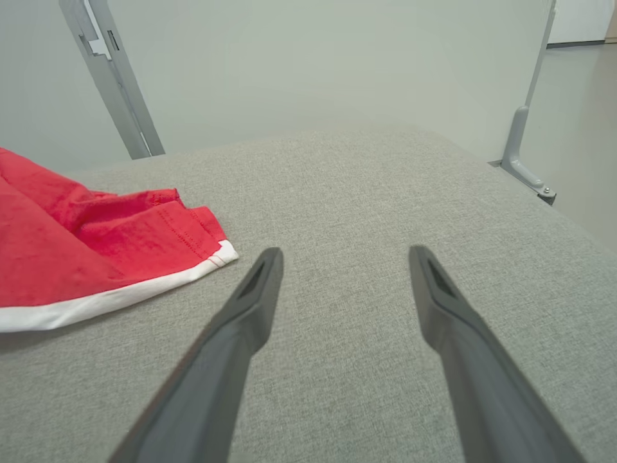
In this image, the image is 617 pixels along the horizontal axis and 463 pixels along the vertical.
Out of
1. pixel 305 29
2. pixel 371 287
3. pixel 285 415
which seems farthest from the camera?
pixel 305 29

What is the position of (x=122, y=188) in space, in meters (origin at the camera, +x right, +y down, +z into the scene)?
(-0.204, -0.048, 0.363)

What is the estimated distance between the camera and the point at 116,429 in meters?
0.17

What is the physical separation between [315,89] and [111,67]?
1.363 feet

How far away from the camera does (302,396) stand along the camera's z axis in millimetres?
175

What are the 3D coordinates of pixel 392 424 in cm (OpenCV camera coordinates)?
(4.4, 10.1, 16.2)

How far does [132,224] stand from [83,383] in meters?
0.11

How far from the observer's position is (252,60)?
0.68 meters

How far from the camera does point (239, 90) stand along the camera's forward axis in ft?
2.34

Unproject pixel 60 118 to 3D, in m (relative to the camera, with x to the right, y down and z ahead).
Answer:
(-0.507, -0.231, 0.671)

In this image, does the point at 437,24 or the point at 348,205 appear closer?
the point at 348,205

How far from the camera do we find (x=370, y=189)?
0.32 metres

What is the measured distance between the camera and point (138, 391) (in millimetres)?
184

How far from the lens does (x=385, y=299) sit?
215mm

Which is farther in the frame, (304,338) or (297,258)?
(297,258)

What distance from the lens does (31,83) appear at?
0.62 metres

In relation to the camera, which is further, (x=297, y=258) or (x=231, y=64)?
(x=231, y=64)

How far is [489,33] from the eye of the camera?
72.2cm

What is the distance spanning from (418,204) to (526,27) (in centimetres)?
77.5

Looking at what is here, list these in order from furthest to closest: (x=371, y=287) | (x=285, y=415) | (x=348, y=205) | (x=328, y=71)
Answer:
(x=328, y=71)
(x=348, y=205)
(x=371, y=287)
(x=285, y=415)

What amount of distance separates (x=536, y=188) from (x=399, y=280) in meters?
0.89

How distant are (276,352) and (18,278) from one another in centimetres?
17.2

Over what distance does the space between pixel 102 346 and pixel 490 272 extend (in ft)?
0.88
